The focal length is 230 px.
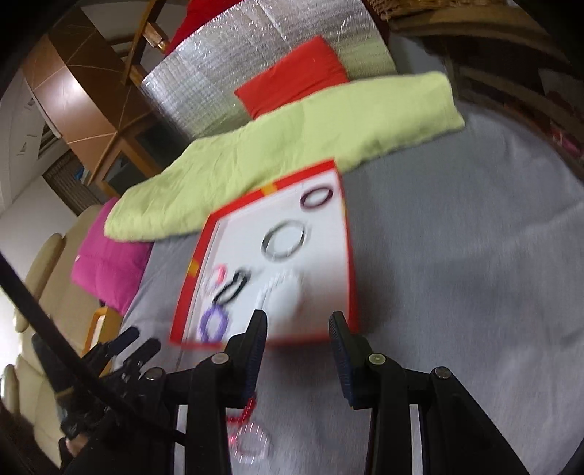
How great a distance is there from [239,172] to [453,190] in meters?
0.348

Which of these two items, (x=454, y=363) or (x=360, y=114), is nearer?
(x=454, y=363)

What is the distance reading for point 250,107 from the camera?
2.362 ft

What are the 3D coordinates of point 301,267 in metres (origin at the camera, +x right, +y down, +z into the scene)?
(0.007, 0.011, 0.256)

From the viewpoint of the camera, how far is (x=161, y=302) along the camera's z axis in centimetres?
39.4

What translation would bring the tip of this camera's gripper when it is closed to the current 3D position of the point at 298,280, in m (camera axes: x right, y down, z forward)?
(0.002, -0.012, 0.114)

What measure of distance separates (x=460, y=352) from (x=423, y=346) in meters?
0.032

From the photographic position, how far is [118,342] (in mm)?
210

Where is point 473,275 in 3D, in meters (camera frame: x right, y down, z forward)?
(0.159, 0.016, 0.155)

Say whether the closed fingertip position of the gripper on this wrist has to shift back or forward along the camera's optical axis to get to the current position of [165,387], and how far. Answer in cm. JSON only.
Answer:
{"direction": "back", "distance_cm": 6.7}

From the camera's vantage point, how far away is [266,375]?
0.657ft

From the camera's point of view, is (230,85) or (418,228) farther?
(230,85)

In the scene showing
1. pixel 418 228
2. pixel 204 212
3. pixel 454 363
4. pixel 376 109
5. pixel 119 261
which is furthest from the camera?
pixel 119 261

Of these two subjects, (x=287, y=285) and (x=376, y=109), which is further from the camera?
(x=376, y=109)

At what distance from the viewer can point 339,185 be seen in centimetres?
29.6

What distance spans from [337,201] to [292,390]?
0.763ft

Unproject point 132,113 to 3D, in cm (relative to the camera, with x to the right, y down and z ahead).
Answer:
(-75.0, -66.3, 66.2)

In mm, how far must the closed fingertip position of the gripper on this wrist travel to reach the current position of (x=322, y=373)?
83

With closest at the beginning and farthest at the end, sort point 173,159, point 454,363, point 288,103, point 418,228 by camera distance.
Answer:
point 454,363
point 418,228
point 288,103
point 173,159

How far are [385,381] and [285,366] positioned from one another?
152 mm

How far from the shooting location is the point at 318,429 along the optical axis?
145 mm

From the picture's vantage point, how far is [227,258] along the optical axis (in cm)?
34.8

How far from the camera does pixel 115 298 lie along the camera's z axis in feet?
1.552

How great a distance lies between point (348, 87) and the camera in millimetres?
318

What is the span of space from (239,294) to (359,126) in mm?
304

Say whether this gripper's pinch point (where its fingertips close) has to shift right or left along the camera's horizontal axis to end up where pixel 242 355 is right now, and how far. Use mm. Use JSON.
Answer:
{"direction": "left", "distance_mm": 23}

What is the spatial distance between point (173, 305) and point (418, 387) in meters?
0.408
